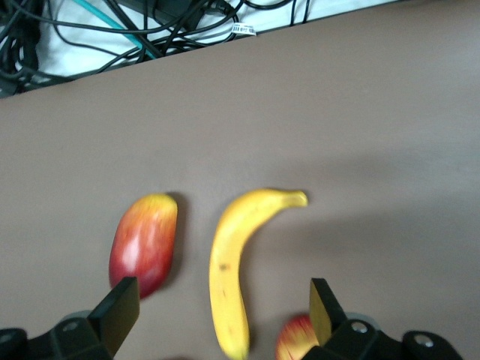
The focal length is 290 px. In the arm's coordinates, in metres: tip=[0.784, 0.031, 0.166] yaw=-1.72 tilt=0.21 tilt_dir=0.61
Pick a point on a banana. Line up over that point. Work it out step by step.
Banana: at (229, 270)
Going straight down, the gripper lands at: (255, 248)
Error right in the picture ≈ -0.023 m
Error up in the picture ≈ -0.017 m
Picture right, in the arm's axes = (cos(yaw), sin(yaw)) = (cos(-1.72), sin(-1.72)) = (-0.149, -0.989)
Picture up, in the arm's axes = (-sin(yaw), cos(yaw)) = (0.989, -0.149)
Move = error right * picture right + error up * picture up = -0.023 * (-0.149, -0.989) + (-0.017) * (0.989, -0.149) = (-0.013, 0.025) m
Target = tip + move = (0.784, 0.031) + (-0.013, 0.025) = (0.771, 0.056) m
Length of the move = sqrt((-0.013)^2 + 0.025^2) = 0.028 m
Lined up already (within 0.02 m)? 0.028 >= 0.02, so no
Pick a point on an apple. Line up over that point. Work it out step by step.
Apple: at (294, 338)
Going straight down, the gripper lands at: (255, 248)
Error right in the picture ≈ 0.040 m
Error up in the picture ≈ -0.079 m
Picture right, in the arm's axes = (cos(yaw), sin(yaw)) = (cos(-1.72), sin(-1.72)) = (-0.149, -0.989)
Picture up, in the arm's axes = (-sin(yaw), cos(yaw)) = (0.989, -0.149)
Move = error right * picture right + error up * picture up = 0.040 * (-0.149, -0.989) + (-0.079) * (0.989, -0.149) = (-0.084, -0.028) m
Target = tip + move = (0.784, 0.031) + (-0.084, -0.028) = (0.700, 0.003) m
Length of the move = sqrt((-0.084)^2 + (-0.028)^2) = 0.089 m
Lined up already (within 0.02 m)? 0.089 >= 0.02, so no
